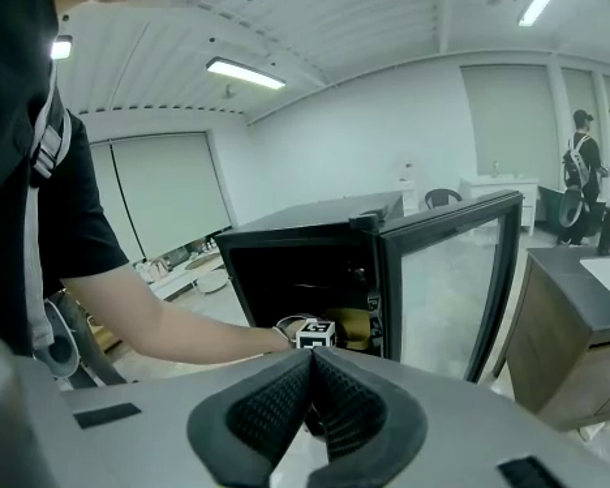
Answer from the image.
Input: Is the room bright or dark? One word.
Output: Bright
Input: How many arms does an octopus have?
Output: An octopus has eight arms.
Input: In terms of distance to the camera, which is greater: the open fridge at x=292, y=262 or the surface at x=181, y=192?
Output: surface at x=181, y=192
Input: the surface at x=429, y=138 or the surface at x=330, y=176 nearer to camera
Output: surface at x=429, y=138
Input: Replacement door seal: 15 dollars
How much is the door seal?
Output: 15 dollars
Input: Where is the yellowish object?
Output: The yellowish object is inside the open black cabinet-like fridge.
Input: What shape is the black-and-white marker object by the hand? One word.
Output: Cube
